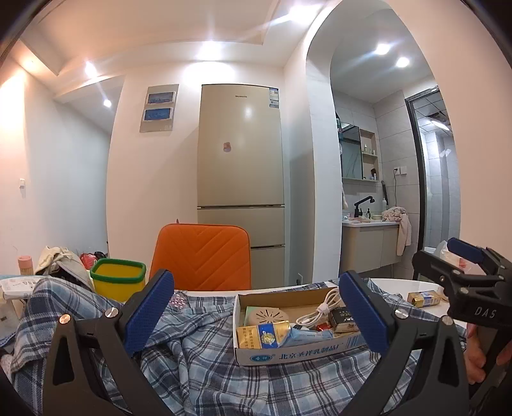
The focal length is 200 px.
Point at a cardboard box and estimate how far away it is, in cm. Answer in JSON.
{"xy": [297, 304], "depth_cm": 41.2}
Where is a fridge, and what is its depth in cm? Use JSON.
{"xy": [240, 191], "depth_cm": 113.8}
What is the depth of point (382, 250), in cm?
146.9
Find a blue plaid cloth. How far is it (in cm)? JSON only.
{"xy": [187, 361], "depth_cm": 21.3}
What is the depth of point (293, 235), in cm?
168.1
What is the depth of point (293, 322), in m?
0.348
